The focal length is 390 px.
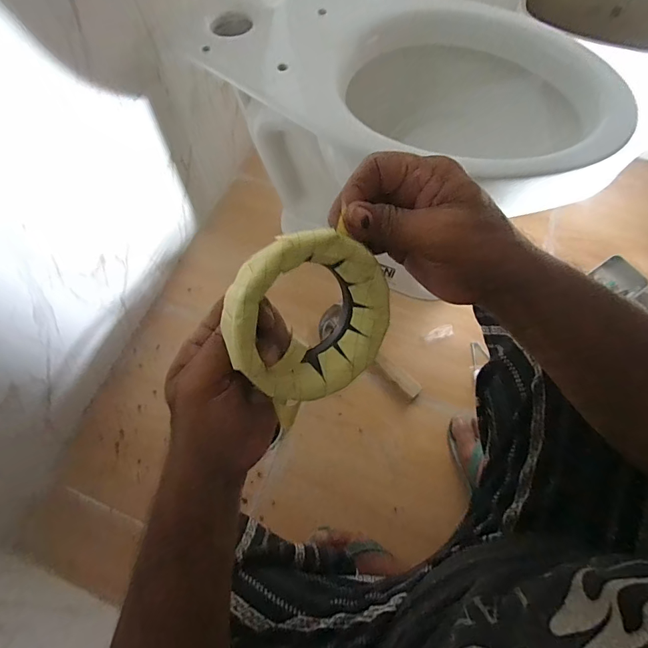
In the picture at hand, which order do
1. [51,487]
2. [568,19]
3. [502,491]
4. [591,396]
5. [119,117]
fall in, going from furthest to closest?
[568,19] > [51,487] > [119,117] > [502,491] > [591,396]

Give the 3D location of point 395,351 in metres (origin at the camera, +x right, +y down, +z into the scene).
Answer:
(0.148, 0.058, 0.819)

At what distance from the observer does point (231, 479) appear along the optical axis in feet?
0.961

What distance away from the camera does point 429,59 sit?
651 mm

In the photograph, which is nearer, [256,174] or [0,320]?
[0,320]

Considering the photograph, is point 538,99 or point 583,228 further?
point 583,228

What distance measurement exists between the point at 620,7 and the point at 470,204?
92.0cm

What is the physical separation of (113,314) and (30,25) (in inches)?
18.19

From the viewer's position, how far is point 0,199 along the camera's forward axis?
1.668ft

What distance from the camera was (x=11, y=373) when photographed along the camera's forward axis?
0.601 meters

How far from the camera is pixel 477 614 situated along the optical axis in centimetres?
27.8

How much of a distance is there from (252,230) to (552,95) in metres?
0.706

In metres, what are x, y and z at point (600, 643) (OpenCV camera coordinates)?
(0.150, 0.173, 0.213)

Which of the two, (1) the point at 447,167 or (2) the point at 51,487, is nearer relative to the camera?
(1) the point at 447,167

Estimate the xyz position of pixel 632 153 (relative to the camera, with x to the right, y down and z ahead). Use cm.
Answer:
(80.9, -44.5, 102.9)

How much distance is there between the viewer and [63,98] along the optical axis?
0.542 metres

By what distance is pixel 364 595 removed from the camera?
410 millimetres

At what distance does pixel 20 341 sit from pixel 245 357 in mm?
543

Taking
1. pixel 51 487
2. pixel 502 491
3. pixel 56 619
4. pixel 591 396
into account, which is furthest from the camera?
pixel 51 487

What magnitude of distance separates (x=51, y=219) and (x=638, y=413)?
29.08 inches

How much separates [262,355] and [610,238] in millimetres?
962

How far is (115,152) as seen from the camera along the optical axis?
25.89 inches

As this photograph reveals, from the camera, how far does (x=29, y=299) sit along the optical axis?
589 millimetres
